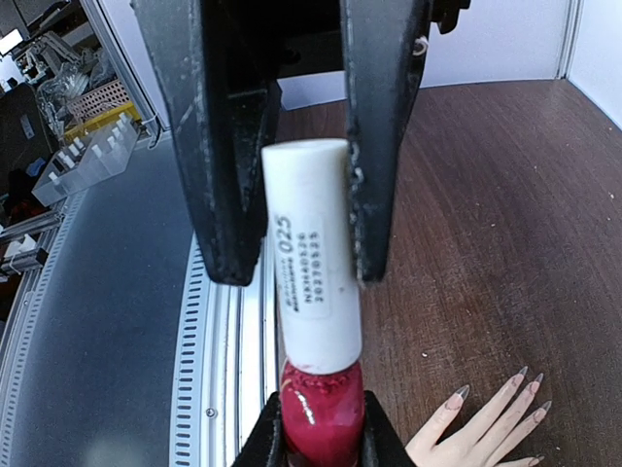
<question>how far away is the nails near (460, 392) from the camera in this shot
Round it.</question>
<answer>24 cm</answer>
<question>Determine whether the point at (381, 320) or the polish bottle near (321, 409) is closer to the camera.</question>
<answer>The polish bottle near (321, 409)</answer>
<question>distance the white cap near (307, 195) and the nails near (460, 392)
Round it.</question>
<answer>27 cm</answer>
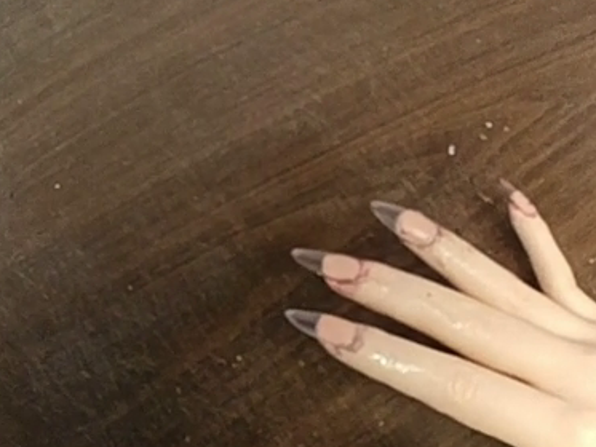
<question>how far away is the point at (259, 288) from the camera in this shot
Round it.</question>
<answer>20 cm</answer>
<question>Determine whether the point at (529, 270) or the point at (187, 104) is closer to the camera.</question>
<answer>The point at (529, 270)</answer>
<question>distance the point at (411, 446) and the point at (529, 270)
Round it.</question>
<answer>8 cm</answer>
